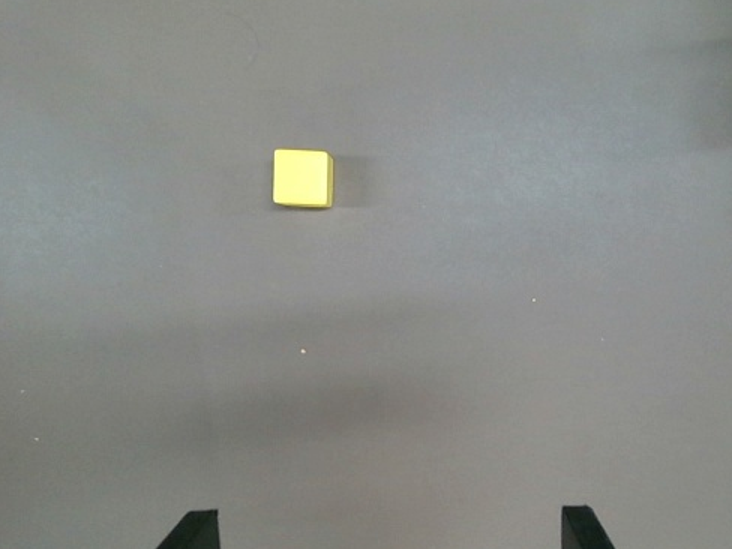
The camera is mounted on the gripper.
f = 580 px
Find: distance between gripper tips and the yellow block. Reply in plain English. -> roughly 43.3 cm
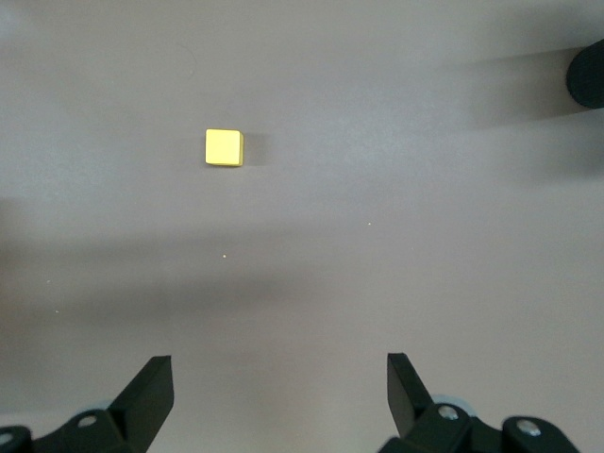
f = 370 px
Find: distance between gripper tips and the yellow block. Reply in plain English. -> roughly 43.3 cm
